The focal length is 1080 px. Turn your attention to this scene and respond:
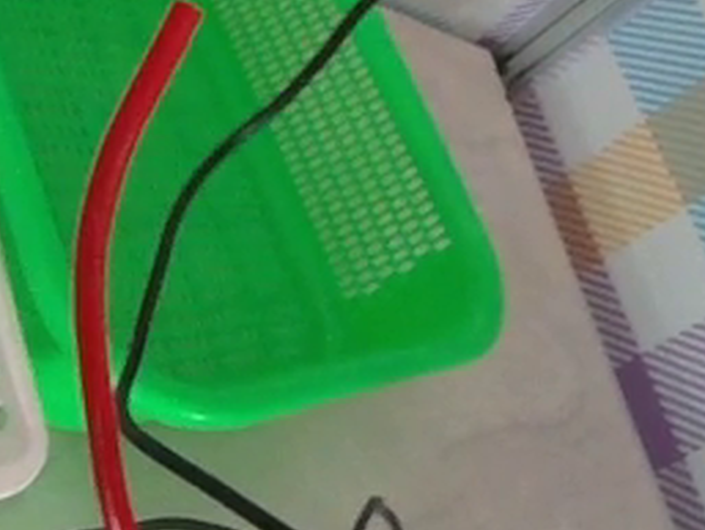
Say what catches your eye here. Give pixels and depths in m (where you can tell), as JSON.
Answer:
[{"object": "red cable", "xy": [94, 322]}, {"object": "green basket", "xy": [473, 295], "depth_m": 0.545}]

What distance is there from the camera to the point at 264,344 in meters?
0.557

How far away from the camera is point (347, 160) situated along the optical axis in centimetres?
60.1

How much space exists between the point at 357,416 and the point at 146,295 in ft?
0.457

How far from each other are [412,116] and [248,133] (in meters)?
0.096

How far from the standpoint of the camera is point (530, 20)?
36.80 inches

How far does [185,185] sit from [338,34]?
12.1 cm

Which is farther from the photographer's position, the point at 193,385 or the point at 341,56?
the point at 341,56

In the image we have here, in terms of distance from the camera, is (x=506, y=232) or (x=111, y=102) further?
(x=506, y=232)

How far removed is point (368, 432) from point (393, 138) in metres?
0.157

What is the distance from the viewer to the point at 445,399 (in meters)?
0.641

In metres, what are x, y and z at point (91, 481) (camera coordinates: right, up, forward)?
(-0.104, -0.086, 0.461)

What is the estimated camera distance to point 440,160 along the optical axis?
1.889 ft

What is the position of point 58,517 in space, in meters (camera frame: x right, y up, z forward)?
(-0.112, -0.097, 0.446)

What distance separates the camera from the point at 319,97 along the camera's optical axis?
0.612 meters

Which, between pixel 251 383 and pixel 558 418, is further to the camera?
pixel 558 418

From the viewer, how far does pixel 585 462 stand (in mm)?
706

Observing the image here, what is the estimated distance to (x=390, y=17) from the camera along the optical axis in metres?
0.834
